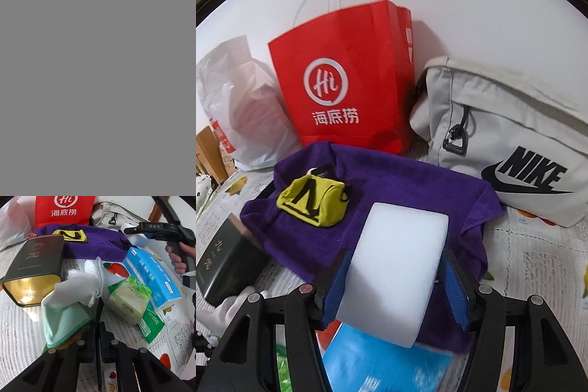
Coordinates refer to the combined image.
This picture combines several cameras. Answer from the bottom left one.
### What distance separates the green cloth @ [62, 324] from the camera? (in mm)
Roughly 105mm from the viewpoint.

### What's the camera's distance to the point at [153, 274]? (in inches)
Roughly 6.0in.

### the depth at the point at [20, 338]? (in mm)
It's 83mm away.

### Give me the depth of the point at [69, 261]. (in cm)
I'd estimate 19.2cm.

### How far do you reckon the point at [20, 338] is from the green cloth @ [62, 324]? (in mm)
Best guess: 69mm.

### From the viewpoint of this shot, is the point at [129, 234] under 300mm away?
Yes

